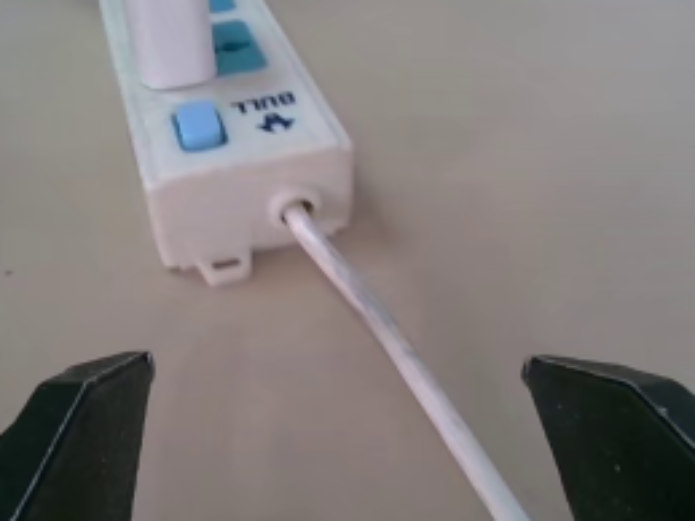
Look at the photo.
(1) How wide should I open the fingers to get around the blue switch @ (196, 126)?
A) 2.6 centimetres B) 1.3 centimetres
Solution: B
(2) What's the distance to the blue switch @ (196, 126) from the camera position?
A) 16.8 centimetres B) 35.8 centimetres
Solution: A
